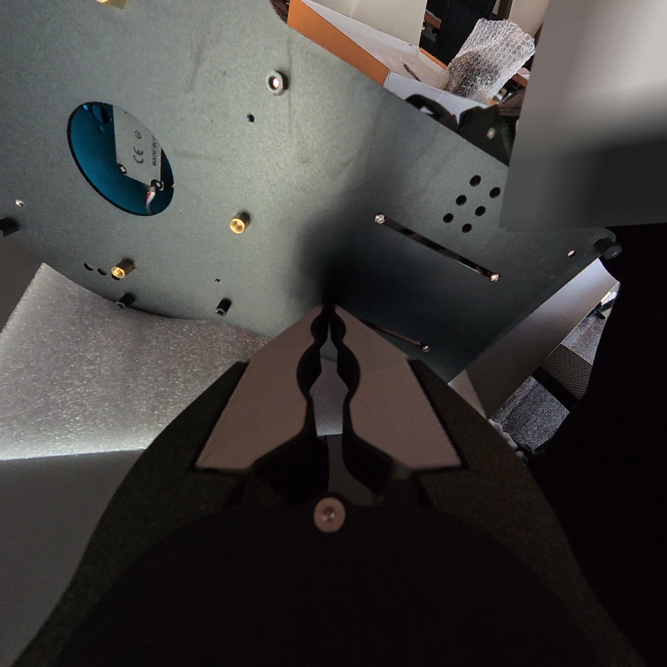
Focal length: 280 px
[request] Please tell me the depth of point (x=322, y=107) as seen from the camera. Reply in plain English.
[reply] The picture puts point (x=322, y=107) at a depth of 8.9 cm.
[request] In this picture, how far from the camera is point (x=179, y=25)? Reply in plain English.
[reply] The z-distance from the camera to point (x=179, y=25) is 7.8 cm.
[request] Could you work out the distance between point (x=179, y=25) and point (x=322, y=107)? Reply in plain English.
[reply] The vector from point (x=179, y=25) to point (x=322, y=107) has a length of 4.3 cm.
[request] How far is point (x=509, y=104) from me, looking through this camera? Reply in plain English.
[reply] Point (x=509, y=104) appears at a camera distance of 14.9 cm.
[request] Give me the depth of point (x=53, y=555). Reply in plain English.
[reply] Measured from the camera, point (x=53, y=555) is 10.7 cm away.
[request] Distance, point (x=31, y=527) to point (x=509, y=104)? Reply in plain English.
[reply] Measured point to point, point (x=31, y=527) and point (x=509, y=104) are 29.1 cm apart.
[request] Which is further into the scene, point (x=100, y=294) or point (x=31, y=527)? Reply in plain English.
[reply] When point (x=100, y=294) and point (x=31, y=527) are compared by camera distance, the farther is point (x=100, y=294).
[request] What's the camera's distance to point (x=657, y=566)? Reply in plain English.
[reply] The estimated depth of point (x=657, y=566) from the camera is 16.1 cm.
